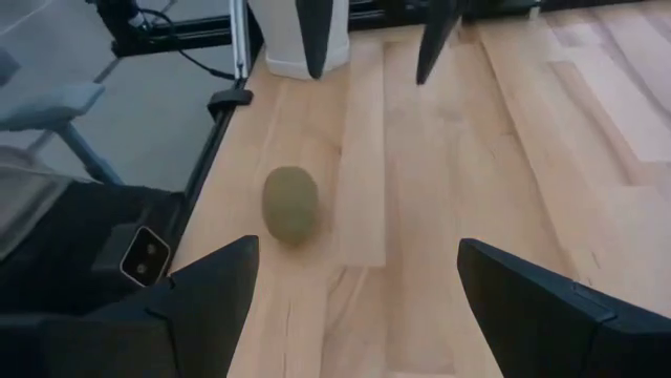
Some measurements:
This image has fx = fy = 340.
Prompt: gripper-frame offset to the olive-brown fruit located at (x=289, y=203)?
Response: left by 4.7 centimetres / down by 5.3 centimetres / forward by 16.5 centimetres

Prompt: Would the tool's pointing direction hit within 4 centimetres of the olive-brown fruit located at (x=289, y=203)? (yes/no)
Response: no

